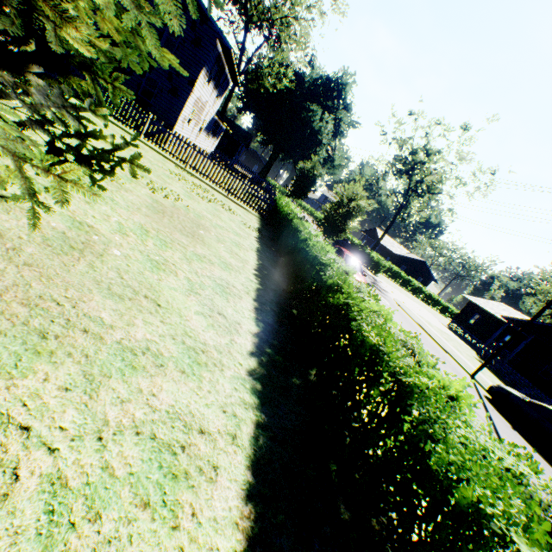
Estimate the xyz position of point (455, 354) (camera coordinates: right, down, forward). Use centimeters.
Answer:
(1205, 529, 1850)

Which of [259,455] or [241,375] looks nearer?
[259,455]

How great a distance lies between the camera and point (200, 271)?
637 cm

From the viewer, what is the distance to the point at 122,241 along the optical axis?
545cm

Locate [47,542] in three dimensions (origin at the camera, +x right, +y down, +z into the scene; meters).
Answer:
(-1.45, 1.68, 1.75)

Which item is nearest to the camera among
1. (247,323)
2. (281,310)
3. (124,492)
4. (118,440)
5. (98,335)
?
(124,492)

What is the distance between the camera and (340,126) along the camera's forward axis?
197ft

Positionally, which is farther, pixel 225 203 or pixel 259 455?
pixel 225 203

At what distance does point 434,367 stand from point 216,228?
8281 millimetres

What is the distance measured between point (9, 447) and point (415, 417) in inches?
139

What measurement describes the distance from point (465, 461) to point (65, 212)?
22.0ft

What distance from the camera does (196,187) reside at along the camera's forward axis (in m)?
14.6

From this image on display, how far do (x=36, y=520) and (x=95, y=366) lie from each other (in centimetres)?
134

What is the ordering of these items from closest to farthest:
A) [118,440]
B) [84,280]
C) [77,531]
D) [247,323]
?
[77,531] → [118,440] → [84,280] → [247,323]

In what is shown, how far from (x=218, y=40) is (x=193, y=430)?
951 inches

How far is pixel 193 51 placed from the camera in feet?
62.5

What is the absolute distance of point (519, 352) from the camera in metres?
29.6

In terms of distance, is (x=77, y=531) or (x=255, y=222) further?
(x=255, y=222)

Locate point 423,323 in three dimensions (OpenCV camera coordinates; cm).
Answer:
(1213, 392, 2262)

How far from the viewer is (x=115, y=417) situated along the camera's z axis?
2.61 meters

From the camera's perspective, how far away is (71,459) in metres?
2.16

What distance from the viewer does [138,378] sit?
3.10 meters

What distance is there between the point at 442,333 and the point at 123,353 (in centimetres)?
2869
